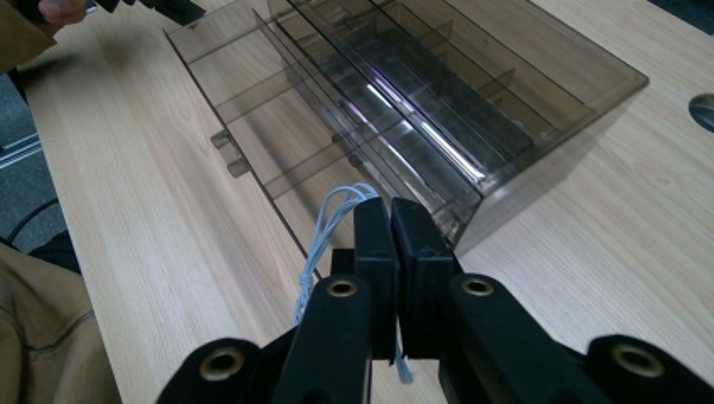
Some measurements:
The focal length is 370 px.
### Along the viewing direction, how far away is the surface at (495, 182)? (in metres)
I'd estimate 0.180 m.

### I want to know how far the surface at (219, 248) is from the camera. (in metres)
Approximately 0.282 m.

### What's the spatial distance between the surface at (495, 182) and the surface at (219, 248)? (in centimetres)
My estimate is 20.7 cm.

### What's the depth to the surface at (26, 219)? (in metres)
It's about 1.069 m away.

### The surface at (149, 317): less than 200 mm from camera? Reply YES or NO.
NO

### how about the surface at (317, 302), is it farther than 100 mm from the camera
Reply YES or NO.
NO

